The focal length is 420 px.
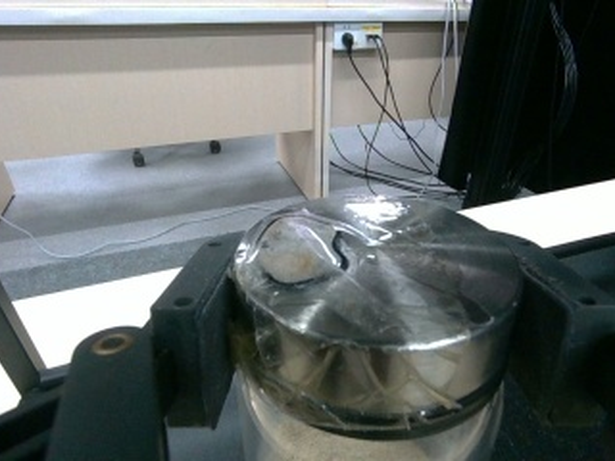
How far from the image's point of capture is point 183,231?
5.065ft

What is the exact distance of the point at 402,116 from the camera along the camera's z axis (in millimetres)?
1556

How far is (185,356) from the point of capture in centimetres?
7.1

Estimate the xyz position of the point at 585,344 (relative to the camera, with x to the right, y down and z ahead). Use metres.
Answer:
(0.047, 0.019, 0.067)

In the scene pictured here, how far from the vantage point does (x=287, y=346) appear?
7.0cm

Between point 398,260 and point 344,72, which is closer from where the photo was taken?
point 398,260

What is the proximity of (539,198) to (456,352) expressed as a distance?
35.7 centimetres

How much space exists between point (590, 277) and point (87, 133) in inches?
53.78

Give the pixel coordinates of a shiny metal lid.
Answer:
[377, 279]

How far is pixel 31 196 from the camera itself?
175.7 cm

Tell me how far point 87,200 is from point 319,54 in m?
1.106

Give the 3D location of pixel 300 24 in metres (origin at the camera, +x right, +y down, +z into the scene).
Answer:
(-0.019, -0.649, 1.303)

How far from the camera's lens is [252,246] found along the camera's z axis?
3.53 inches

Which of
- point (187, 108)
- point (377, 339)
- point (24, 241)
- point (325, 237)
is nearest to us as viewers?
point (377, 339)

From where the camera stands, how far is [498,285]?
0.076 meters

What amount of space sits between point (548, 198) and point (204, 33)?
1151 mm

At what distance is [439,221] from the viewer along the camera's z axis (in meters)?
0.097

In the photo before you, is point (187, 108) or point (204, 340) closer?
point (204, 340)
